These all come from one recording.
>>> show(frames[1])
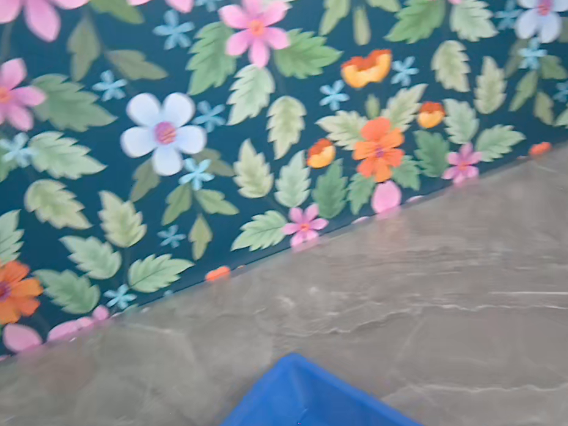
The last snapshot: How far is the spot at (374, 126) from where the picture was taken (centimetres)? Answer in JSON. {"result_cm": 53.1}
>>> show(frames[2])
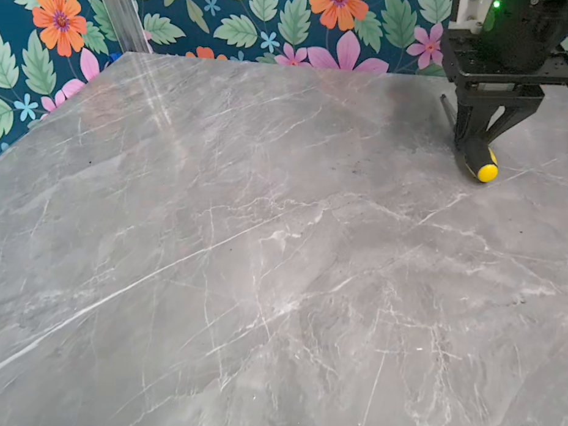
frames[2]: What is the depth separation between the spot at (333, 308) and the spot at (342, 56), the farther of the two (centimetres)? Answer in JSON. {"result_cm": 30.6}
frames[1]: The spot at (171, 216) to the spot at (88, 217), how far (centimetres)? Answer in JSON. {"result_cm": 9.3}
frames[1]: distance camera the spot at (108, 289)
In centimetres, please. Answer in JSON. {"result_cm": 54.1}
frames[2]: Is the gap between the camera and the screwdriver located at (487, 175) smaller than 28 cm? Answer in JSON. {"result": false}
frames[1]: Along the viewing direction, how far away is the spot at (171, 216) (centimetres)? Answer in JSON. {"result_cm": 52.2}
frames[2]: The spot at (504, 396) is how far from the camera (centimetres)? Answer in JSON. {"result_cm": 25.3}
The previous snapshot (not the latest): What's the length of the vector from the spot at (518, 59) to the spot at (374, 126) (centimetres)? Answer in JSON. {"result_cm": 21.5}
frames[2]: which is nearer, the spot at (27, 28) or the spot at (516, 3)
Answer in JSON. {"result": "spot at (516, 3)"}
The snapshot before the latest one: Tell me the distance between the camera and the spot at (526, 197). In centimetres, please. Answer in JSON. {"result_cm": 49.6}
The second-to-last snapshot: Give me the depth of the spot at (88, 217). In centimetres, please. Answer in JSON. {"result_cm": 50.0}
